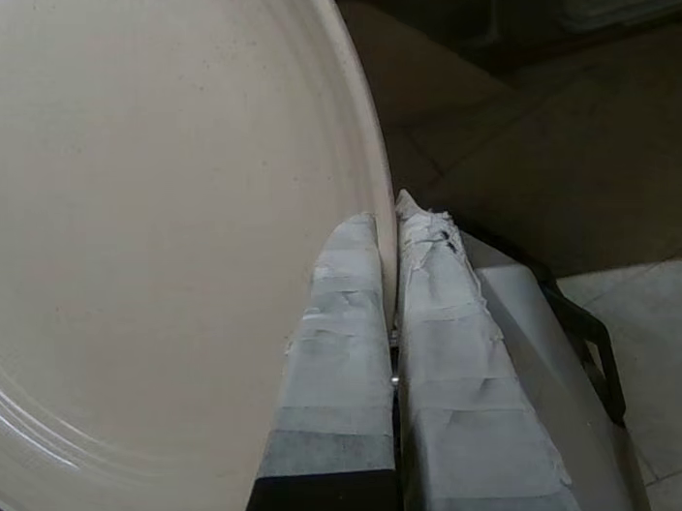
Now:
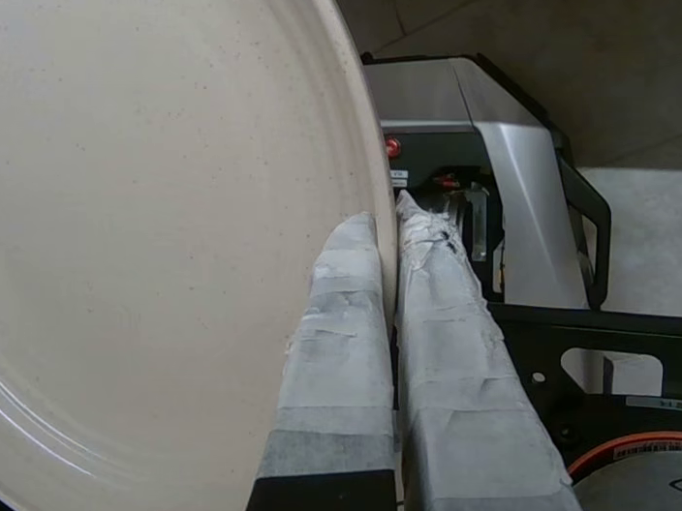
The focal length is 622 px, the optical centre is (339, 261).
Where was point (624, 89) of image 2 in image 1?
[673, 182]
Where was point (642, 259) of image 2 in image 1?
out of view
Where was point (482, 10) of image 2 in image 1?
[513, 137]
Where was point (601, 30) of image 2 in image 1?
[635, 134]
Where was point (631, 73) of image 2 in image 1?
[676, 166]
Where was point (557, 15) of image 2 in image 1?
[589, 129]
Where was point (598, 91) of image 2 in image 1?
[648, 189]
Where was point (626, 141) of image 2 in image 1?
out of view
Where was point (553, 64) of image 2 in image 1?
[596, 173]
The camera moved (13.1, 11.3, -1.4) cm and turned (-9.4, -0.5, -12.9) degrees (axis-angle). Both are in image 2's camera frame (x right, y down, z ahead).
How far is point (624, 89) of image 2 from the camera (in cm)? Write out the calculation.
In image 1: (673, 182)
Lens distortion: small
Corrected for the turn = (673, 182) rotated by (9.4, 0.5, 12.9) degrees = (710, 156)
Parallax in x = 710 - 624 = 86 px
Pixels from centre = 710 - 339 = 371 px
Depth = (focal length * move right - pixels from centre * move ahead) / parallax = (622 * 13.1 - 371 * (-1.4)) / 86 = (8148.2 - (-519.4)) / 86 = 8667.6 / 86 = 100.8 cm
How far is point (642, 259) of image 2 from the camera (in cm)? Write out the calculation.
In image 1: out of view, so can't triangulate
Estimated depth ≈ 106.3 cm
